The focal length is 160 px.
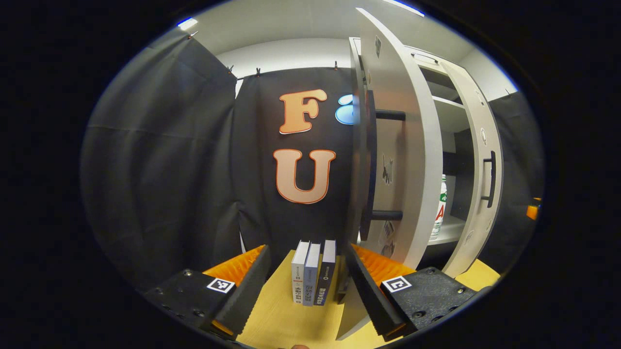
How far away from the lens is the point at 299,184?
79.0cm

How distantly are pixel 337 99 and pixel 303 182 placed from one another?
571 mm

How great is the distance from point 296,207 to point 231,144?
0.547m

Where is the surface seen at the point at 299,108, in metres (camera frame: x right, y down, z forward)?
(-0.060, -0.448, 0.807)

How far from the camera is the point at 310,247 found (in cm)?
45.3

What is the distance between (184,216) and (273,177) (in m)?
0.509

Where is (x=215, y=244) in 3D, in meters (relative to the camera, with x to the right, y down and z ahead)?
(-0.476, 0.383, 0.605)

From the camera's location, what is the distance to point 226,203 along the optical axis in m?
0.722

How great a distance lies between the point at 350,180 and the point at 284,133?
17.68 inches

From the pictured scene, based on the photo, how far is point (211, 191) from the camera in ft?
2.084

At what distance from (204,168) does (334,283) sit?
0.788 meters

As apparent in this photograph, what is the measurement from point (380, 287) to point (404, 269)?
0.030 m

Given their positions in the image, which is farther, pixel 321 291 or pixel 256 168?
pixel 256 168

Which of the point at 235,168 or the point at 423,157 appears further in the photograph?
the point at 235,168

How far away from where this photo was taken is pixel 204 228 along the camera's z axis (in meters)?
0.560

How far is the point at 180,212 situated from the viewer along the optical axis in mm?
435

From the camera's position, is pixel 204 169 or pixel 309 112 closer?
pixel 204 169

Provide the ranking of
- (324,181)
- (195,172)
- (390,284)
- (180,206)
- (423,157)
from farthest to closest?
(324,181) > (195,172) > (180,206) > (423,157) > (390,284)

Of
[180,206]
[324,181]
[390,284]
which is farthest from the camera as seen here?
[324,181]

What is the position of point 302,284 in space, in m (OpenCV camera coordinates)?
(-0.022, 0.352, 0.347)

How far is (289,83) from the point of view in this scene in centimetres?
83.6

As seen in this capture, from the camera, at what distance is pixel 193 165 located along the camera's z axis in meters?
0.527

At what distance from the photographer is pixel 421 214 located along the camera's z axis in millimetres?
79
